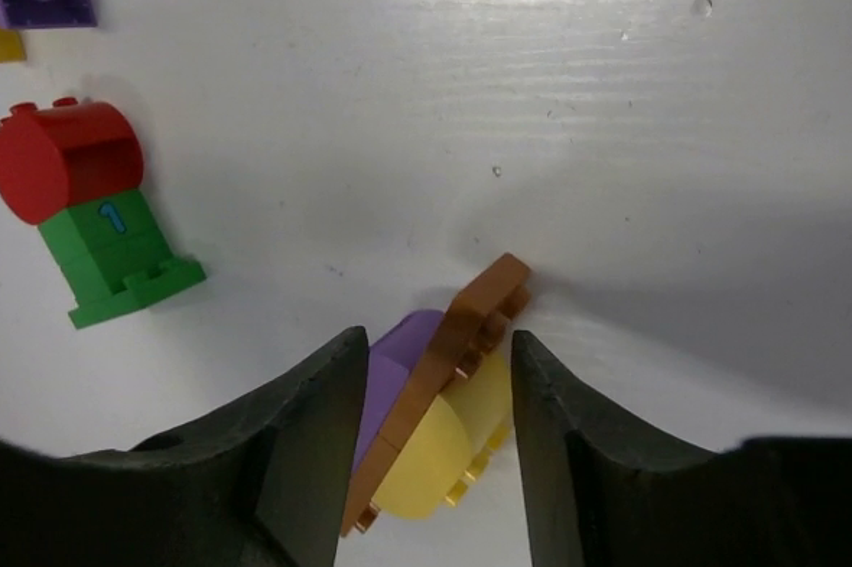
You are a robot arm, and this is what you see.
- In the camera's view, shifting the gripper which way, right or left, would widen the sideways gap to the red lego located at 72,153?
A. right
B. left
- A
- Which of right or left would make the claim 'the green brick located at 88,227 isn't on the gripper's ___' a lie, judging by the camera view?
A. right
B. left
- B
